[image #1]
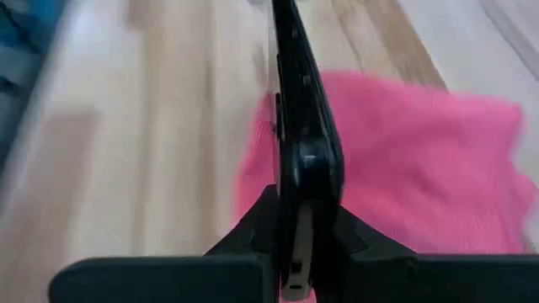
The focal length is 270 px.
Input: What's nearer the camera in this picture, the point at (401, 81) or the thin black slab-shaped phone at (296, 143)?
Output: the thin black slab-shaped phone at (296, 143)
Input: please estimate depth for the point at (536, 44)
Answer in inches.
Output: 8.8 inches
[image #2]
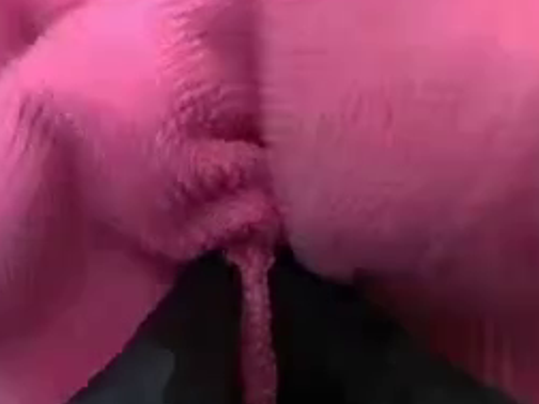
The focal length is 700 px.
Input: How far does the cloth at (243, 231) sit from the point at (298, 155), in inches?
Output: 0.5 inches
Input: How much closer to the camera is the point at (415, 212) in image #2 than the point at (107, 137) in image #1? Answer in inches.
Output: 4.0 inches
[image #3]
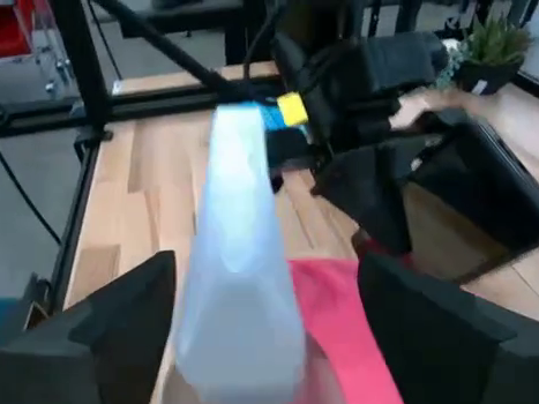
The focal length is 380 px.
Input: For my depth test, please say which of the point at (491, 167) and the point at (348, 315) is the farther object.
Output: the point at (348, 315)
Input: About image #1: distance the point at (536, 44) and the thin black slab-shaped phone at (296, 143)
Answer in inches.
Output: 11.2 inches
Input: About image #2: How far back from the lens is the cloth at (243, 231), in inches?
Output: 3.7 inches
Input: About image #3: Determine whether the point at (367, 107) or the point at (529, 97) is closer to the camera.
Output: the point at (367, 107)
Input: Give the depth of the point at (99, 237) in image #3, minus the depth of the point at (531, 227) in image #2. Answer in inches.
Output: 13.3 inches
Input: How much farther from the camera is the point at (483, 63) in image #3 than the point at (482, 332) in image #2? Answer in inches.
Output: 21.6 inches
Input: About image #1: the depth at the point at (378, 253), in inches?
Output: 2.3 inches
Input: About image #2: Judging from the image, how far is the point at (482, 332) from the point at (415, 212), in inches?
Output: 0.8 inches
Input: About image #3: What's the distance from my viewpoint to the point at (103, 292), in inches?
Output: 2.8 inches
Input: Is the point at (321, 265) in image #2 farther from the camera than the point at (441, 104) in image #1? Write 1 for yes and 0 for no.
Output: 0
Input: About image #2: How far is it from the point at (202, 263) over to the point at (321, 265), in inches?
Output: 0.6 inches
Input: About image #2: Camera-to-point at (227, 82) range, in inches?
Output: 3.8 inches
